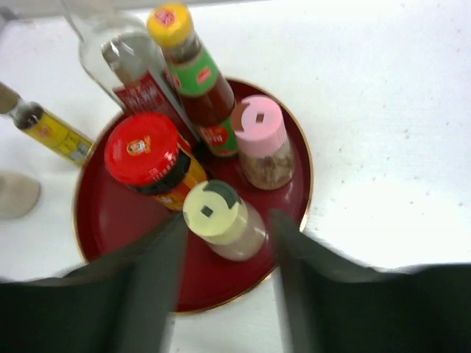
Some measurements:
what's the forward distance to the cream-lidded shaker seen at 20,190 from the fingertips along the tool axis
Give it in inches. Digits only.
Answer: 6.3
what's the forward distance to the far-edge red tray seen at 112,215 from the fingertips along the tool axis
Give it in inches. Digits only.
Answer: 5.0
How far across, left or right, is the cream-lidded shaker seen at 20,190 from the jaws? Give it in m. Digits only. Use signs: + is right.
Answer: -0.289
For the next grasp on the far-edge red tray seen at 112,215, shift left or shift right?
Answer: left
